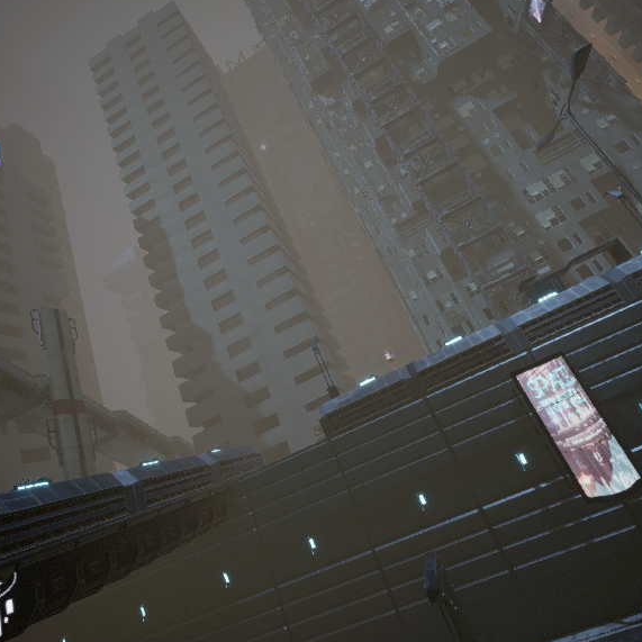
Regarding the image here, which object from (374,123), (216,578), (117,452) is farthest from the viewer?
(374,123)

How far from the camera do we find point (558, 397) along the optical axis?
59.4 feet

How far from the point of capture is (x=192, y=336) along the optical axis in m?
42.1

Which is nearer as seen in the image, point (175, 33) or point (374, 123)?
point (374, 123)

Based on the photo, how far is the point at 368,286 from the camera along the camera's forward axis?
71.3m

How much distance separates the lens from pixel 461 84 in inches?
1557

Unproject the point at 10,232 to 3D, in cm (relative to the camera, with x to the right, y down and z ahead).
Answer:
(-4055, -1157, 4819)

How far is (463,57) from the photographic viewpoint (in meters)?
38.0

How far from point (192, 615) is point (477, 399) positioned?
20793mm

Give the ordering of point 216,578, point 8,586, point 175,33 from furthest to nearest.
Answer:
point 175,33, point 216,578, point 8,586

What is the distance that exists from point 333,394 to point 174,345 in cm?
2583

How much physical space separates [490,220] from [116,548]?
35960mm

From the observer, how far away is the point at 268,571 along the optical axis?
20234 mm

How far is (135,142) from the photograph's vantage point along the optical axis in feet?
175

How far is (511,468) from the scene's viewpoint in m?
17.9

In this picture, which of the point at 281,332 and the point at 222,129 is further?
the point at 222,129

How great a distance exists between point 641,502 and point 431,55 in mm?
42464

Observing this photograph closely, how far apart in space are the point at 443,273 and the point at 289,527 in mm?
26255

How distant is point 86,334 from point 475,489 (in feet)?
286

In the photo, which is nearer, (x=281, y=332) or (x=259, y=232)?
(x=281, y=332)

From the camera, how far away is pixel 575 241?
3243 centimetres

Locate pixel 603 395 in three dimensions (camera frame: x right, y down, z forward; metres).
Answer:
(13.87, 3.66, 17.30)

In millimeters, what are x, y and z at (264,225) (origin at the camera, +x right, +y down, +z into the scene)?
(-6582, -11234, 42832)
